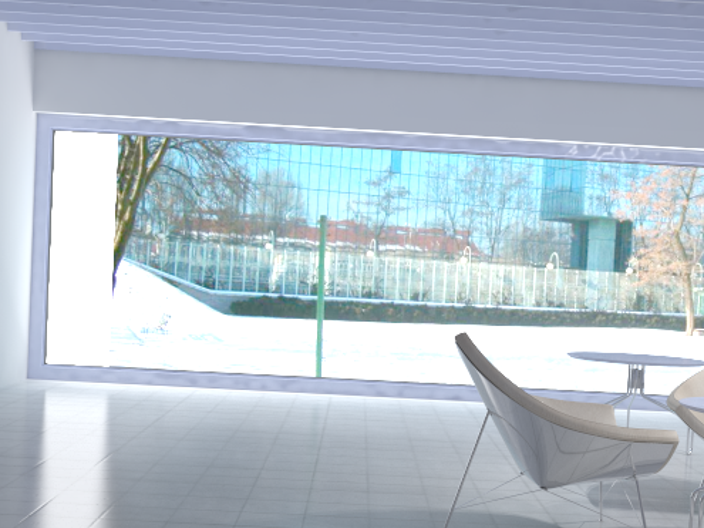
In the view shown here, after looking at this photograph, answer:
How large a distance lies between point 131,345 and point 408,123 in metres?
3.47

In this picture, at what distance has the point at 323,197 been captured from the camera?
11255mm

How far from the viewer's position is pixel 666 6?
6.98 m

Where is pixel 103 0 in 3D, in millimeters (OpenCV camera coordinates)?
(-1486, -1567, 7703)

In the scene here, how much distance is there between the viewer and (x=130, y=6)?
7.70 m

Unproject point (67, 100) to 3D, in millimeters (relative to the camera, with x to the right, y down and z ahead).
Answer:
(-2100, -1203, 9485)

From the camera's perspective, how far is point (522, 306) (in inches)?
443

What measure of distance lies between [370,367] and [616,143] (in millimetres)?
3133

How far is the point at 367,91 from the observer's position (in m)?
9.48

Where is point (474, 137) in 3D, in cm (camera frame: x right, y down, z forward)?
(92, -95, 956)

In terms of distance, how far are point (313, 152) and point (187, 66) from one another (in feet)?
6.69

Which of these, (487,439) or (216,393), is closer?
(487,439)

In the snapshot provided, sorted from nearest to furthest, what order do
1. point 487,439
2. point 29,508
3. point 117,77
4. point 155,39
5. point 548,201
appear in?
1. point 29,508
2. point 487,439
3. point 155,39
4. point 117,77
5. point 548,201

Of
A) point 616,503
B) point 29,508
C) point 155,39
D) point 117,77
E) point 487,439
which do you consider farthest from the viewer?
point 117,77

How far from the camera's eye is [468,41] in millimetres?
8395

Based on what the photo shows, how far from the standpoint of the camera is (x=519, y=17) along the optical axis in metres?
7.34

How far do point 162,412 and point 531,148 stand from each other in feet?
11.6

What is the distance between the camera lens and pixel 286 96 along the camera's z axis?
9.48 meters

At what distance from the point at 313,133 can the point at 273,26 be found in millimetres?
1657

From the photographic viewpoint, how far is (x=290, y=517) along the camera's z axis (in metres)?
4.84

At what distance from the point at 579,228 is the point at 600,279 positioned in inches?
19.5

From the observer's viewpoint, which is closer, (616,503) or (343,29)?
(616,503)

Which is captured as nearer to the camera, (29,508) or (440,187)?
(29,508)
